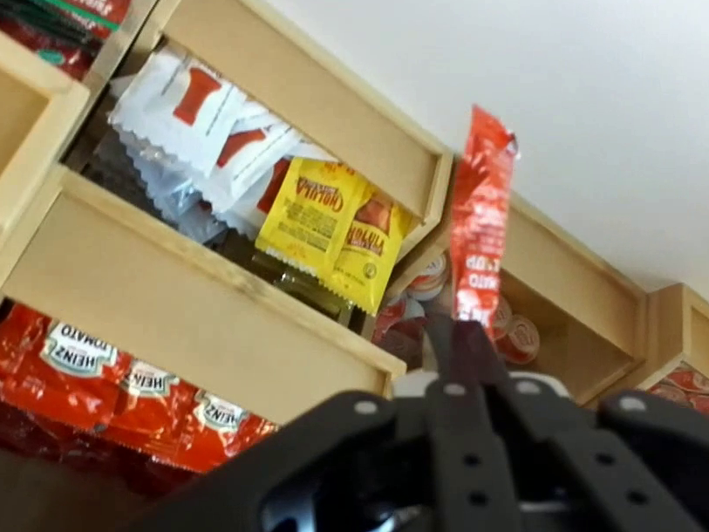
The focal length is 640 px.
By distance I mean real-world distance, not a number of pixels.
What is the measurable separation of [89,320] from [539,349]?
0.325 metres

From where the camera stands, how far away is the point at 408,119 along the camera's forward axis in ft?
1.063

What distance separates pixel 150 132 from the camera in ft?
0.798

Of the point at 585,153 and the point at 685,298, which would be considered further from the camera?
the point at 685,298

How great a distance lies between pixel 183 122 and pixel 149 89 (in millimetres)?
18

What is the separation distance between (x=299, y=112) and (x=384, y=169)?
50 millimetres

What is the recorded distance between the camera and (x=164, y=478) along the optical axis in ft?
0.955

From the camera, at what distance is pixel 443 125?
32.6 centimetres

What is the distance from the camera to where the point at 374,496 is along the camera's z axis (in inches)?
4.81

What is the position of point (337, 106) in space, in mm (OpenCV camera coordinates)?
(-8, -74, 299)

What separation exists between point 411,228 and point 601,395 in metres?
0.174

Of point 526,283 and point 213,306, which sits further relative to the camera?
point 526,283

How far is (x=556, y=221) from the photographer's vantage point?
369 millimetres

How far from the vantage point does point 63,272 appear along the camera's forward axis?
202 millimetres

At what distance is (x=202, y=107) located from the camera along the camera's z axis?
25.7 centimetres

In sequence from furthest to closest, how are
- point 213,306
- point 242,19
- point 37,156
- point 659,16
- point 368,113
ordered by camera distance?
point 368,113
point 242,19
point 659,16
point 213,306
point 37,156

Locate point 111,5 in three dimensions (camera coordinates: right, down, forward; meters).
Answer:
(-0.085, -0.091, 0.224)

